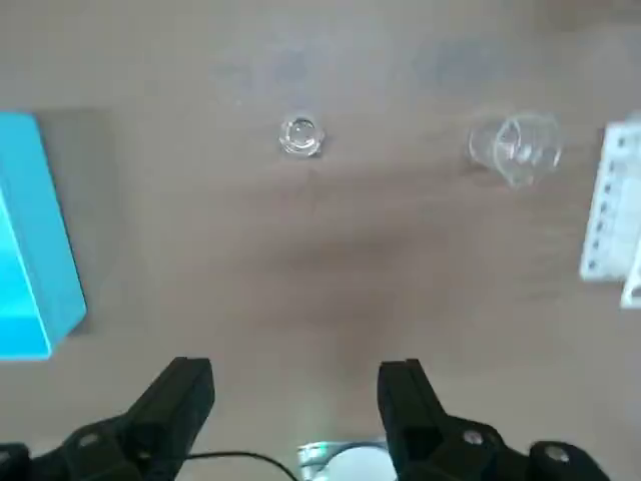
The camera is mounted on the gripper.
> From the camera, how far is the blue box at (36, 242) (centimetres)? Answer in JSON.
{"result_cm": 50.6}
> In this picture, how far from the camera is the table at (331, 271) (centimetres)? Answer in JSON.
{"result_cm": 58.6}
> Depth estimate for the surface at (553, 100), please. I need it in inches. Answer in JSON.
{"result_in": 19.9}
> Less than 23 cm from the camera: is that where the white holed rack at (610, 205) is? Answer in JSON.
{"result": false}
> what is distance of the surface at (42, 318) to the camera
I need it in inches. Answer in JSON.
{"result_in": 20.0}
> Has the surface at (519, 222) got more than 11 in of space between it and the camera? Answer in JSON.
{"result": true}
